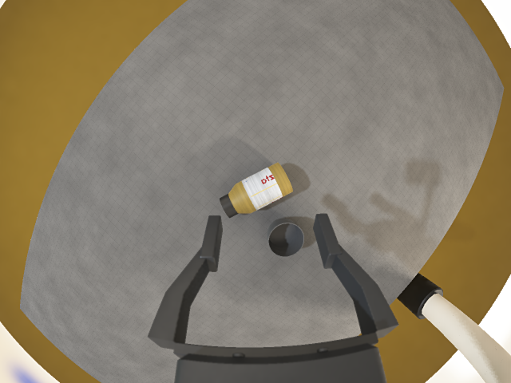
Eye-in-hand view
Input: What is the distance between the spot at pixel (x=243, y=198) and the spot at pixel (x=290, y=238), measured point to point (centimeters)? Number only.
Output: 10.3
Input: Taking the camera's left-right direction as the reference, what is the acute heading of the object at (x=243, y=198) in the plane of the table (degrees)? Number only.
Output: 27
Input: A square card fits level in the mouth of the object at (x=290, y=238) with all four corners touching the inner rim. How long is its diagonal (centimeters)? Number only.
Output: 4.7
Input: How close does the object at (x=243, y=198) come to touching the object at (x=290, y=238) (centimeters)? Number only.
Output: 2.7
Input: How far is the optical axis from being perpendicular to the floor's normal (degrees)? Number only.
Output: 81
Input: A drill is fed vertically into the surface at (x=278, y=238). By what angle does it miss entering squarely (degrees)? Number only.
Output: 0
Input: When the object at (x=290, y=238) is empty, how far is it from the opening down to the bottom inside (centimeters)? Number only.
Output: 3.2
